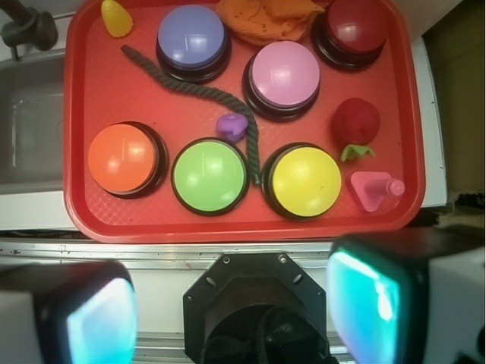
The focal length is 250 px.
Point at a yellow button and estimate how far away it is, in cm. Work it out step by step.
Location: (306, 180)
Edge pixels: (279, 203), (334, 160)
Apparent size = √((334 - 279)² + (203 - 160)²) = 70 px
Actual size ≈ 7.1 cm
Distance from the camera = focal length × actual size / apparent size = 250 × 7.1 / 70 = 25.4 cm
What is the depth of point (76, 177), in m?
0.286
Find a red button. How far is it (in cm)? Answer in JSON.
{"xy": [357, 26], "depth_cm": 25.3}
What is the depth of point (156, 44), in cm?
26.5
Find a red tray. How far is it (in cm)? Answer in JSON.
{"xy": [91, 98], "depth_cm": 29.1}
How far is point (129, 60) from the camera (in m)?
0.290
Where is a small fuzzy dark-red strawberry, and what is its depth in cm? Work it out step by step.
Location: (356, 120)
Edge pixels: (330, 122), (379, 120)
Apparent size = √((379 - 330)² + (122 - 120)²) = 49 px
Actual size ≈ 4.8 cm
Distance from the camera = focal length × actual size / apparent size = 250 × 4.8 / 49 = 24.5 cm
